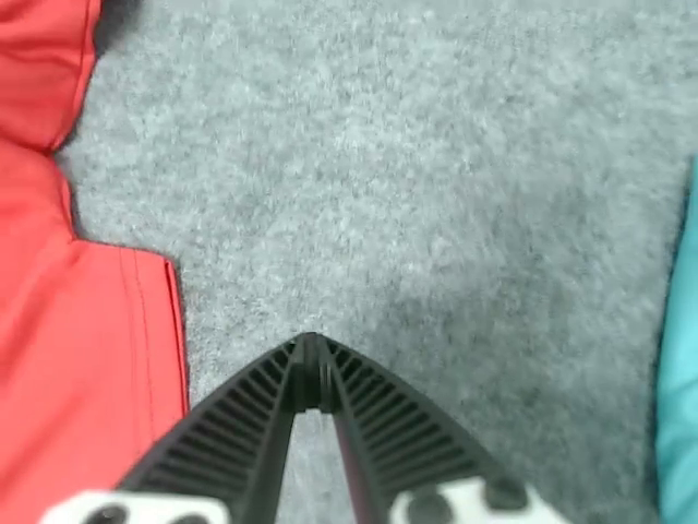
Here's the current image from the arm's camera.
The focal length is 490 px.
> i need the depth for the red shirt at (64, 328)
Maybe 183 mm.
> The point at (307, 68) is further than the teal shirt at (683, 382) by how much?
Estimated 50 mm.
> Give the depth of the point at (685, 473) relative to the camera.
Close to 154 mm.
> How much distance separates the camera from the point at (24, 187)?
The point at (24, 187) sits about 187 mm away.
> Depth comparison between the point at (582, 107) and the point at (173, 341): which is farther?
It would be the point at (582, 107).
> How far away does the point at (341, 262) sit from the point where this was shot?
That's 193 mm.
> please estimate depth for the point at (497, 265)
I'd estimate 192 mm.
